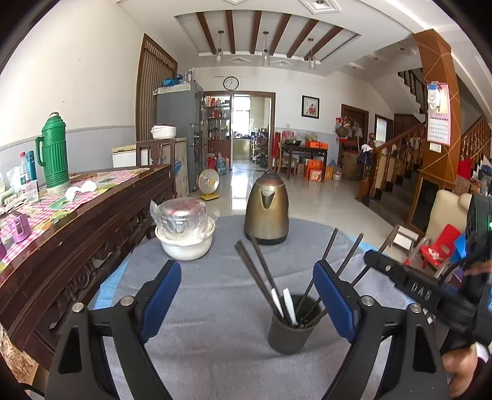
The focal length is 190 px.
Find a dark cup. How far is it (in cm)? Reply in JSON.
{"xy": [289, 333], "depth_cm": 23.1}
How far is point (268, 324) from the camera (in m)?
0.329
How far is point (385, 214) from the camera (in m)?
2.172
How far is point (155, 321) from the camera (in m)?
0.076
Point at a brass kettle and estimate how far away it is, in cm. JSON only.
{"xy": [266, 211], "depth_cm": 56.1}
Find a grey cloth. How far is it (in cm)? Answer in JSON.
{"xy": [215, 307], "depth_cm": 36.4}
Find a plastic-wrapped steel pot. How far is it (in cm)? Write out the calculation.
Pixel: (184, 233)
Opposite edges: (162, 221), (207, 216)
Size in the image = √((207 - 162)² + (221 - 216)²) = 45 px
True size ≈ 11.9 cm
Depth = focal length × true size / size in the image = 190 × 11.9 / 45 = 50.2 cm
